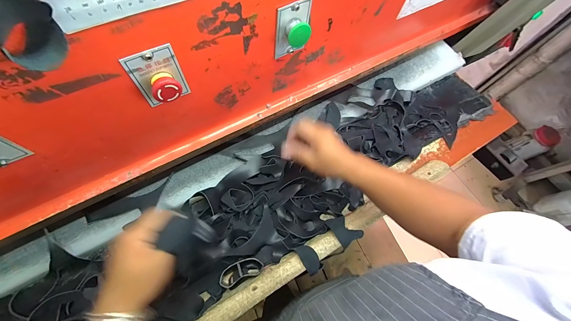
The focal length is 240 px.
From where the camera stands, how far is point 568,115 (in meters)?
1.56

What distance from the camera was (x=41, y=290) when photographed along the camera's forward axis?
0.45 metres

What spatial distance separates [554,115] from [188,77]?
7.608 ft

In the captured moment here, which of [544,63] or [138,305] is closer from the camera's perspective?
[138,305]

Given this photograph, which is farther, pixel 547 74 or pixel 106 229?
pixel 547 74

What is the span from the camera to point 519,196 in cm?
164.8

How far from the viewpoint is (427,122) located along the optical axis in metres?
0.64

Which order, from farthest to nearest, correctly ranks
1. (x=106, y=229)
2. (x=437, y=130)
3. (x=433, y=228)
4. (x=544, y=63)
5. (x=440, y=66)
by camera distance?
(x=544, y=63) → (x=440, y=66) → (x=437, y=130) → (x=106, y=229) → (x=433, y=228)

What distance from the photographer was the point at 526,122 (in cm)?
178.6

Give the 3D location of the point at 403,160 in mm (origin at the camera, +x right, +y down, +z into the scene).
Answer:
(283, -1, 584)

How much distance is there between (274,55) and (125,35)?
0.719 feet

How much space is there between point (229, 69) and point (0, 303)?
54.6 centimetres

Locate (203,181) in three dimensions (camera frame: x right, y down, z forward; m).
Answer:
(-0.171, 0.044, 0.509)

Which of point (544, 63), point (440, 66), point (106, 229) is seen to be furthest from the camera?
point (544, 63)

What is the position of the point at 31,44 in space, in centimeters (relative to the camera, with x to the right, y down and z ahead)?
(-22.6, -10.3, 21.6)

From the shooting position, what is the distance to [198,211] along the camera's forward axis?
0.52 metres

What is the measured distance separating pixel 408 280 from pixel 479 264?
88mm

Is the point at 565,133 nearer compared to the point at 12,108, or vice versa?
the point at 12,108

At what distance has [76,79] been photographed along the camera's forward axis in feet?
0.90

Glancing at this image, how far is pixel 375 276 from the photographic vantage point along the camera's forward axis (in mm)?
289

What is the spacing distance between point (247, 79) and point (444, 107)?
552 millimetres

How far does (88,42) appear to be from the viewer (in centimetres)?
24.8

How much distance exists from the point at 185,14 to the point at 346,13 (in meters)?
0.28
